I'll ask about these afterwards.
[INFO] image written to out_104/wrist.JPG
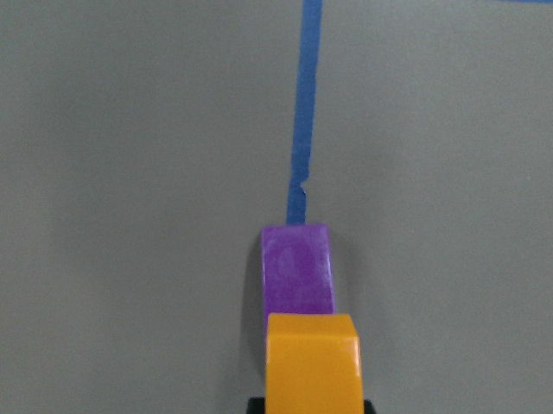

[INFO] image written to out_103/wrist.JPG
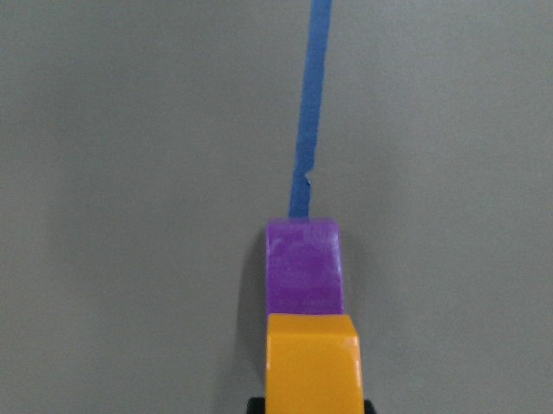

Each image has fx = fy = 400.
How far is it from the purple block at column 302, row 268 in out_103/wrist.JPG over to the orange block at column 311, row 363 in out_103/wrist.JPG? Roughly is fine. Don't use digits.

forty-six millimetres

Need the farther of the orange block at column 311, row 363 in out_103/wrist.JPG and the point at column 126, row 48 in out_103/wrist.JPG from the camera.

the point at column 126, row 48 in out_103/wrist.JPG

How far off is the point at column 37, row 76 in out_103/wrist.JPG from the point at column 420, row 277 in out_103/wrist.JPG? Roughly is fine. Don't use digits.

two hundred fourteen millimetres

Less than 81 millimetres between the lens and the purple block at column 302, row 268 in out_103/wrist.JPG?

no

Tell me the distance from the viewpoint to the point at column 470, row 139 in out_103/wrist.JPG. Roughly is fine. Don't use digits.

one hundred ninety-six millimetres

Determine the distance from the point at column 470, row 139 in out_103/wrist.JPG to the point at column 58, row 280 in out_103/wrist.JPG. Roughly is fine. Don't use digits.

two hundred fifteen millimetres

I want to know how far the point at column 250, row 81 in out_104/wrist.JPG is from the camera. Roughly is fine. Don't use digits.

two hundred four millimetres

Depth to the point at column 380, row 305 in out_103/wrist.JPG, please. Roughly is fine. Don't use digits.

one hundred ninety-seven millimetres

